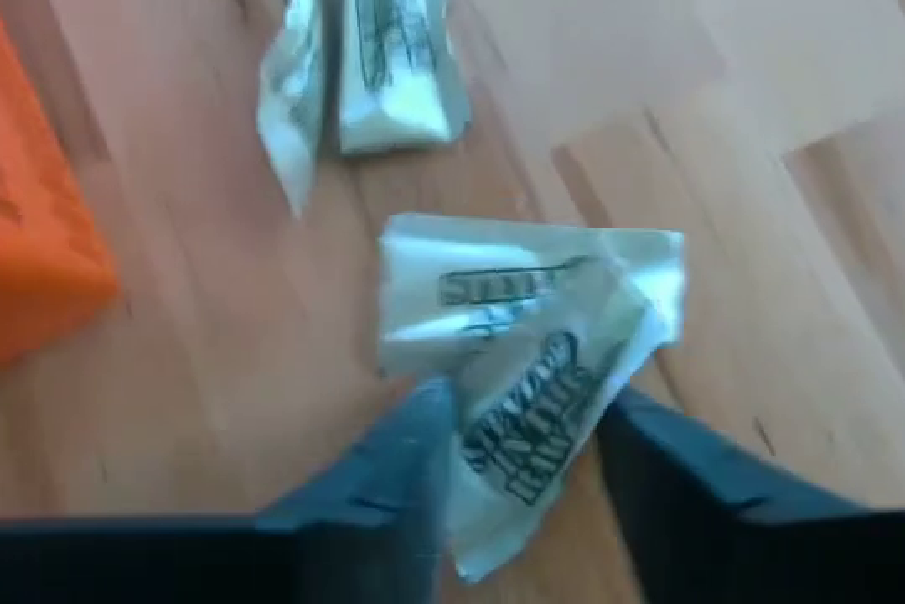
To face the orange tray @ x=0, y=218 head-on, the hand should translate 0.080 meters to the left and 0.039 meters up.
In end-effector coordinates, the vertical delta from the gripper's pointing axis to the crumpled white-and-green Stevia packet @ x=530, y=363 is 0.011 meters up.
